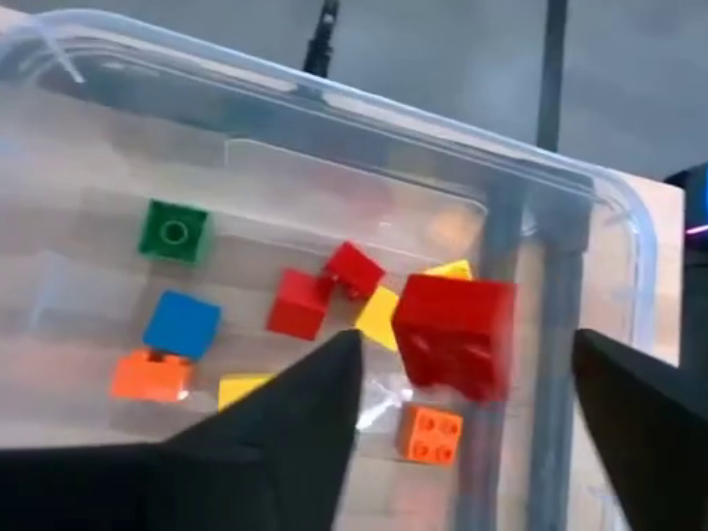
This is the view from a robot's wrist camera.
<question>Euclidean distance to the gripper's fingertips: which is larger, that of the yellow block @ (375,322) or that of the green block @ (177,227)? Name the object.
Options: the yellow block | the green block</question>
<answer>the green block</answer>
<question>Moving the green block @ (177,227) horizontally to reach the small red cube block @ (303,300): right or left?
Options: right | left</question>
<answer>right</answer>
